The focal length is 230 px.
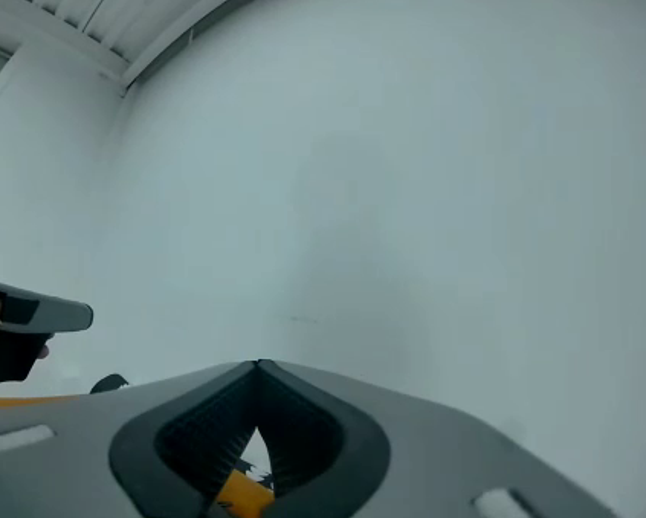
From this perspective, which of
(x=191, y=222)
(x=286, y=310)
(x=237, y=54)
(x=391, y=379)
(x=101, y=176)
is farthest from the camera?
(x=101, y=176)

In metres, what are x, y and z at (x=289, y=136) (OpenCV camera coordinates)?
(-0.082, -0.342, 0.595)

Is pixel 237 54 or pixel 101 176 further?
pixel 101 176

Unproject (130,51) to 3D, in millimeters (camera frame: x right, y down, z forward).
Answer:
(-1497, -1801, 1074)

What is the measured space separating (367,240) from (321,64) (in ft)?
1.986

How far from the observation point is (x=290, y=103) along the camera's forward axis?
24.50 inches

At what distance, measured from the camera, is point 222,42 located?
0.913 meters

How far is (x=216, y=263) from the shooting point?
58.8 centimetres

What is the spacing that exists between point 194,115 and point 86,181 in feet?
3.805

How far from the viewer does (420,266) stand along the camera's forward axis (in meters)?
0.428

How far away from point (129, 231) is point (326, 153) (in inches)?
34.94

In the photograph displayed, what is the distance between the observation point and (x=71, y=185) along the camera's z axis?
94.6 centimetres

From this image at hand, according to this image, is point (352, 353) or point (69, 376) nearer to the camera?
point (352, 353)

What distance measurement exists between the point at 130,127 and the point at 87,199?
624 mm

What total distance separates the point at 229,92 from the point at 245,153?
0.393 metres

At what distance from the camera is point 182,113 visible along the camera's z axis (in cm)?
84.2

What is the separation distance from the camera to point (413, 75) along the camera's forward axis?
502mm

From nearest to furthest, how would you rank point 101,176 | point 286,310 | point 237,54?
point 286,310, point 237,54, point 101,176

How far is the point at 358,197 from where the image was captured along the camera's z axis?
495 mm

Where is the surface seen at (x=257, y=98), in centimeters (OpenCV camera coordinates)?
(-20.5, -56.7, 68.6)

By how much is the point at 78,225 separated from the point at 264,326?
1.659 m

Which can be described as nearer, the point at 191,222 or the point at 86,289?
the point at 191,222

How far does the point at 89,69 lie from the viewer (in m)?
0.893
